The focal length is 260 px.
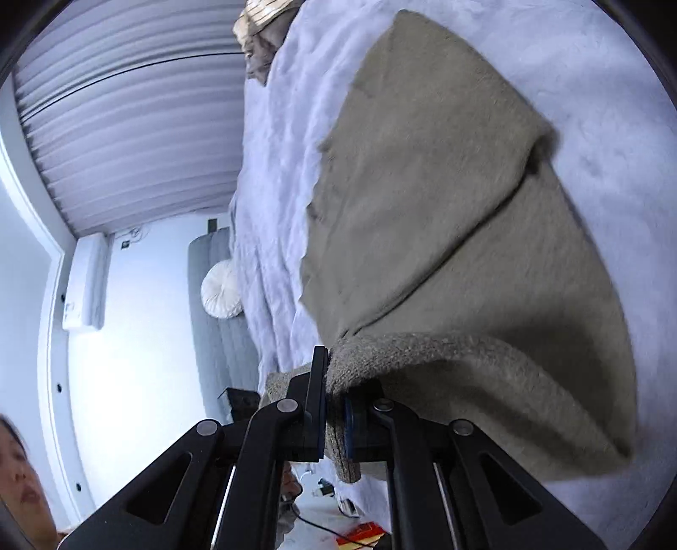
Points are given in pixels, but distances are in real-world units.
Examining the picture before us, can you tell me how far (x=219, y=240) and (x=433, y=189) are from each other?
1884mm

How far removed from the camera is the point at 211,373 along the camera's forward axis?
1429 mm

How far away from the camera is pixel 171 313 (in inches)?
64.81

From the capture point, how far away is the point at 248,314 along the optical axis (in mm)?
1281

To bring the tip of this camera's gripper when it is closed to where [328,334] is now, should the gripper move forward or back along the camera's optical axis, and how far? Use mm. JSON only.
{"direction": "forward", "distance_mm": 262}

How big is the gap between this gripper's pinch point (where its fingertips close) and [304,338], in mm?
492

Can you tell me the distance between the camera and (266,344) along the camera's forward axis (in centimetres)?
105.4

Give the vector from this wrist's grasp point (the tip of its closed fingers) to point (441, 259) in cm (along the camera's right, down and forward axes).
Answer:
(6.8, -5.6, 2.6)

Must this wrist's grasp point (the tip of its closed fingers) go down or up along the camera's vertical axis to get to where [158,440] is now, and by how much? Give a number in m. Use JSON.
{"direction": "down", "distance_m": 0.932}

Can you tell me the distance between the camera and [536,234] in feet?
0.293

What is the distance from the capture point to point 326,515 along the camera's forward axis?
3.700 feet

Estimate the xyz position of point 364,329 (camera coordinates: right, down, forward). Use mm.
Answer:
(34, 42, 273)

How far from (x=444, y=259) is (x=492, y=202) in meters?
0.052

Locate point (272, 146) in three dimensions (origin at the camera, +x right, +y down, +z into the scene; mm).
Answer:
(-139, -336, 537)

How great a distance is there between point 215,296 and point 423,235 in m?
1.501

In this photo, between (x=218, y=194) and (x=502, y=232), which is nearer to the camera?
(x=502, y=232)

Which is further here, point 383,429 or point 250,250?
point 250,250

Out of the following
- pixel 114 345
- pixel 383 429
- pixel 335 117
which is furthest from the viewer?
pixel 114 345

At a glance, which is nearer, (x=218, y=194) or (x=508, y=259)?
(x=508, y=259)

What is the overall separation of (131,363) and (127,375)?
0.328 feet

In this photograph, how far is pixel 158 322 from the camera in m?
1.588

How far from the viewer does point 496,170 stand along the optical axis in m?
0.101

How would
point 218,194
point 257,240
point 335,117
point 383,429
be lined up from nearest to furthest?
point 383,429 → point 335,117 → point 257,240 → point 218,194

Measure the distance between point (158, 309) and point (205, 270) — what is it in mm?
485

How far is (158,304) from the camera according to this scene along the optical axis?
64.91 inches

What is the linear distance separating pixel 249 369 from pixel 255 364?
5.3 centimetres

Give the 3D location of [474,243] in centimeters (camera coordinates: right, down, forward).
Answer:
(7.9, -2.6, 12.8)
